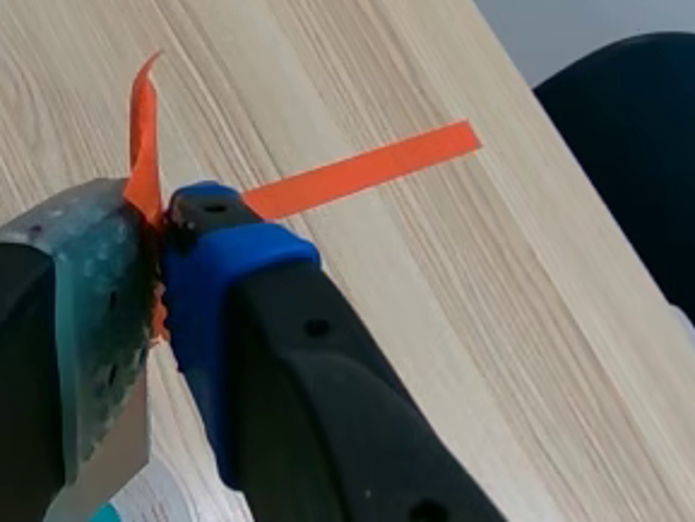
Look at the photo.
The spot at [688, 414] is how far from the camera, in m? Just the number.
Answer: 0.558
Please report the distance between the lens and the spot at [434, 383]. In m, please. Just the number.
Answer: 0.491
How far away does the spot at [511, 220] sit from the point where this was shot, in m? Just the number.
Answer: 0.559
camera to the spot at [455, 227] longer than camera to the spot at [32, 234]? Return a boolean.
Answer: True
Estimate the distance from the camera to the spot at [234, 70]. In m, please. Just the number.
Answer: 0.517
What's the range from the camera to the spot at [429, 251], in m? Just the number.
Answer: 0.524
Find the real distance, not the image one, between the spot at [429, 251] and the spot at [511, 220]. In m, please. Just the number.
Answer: 0.064
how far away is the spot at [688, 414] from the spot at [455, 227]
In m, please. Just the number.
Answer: 0.170
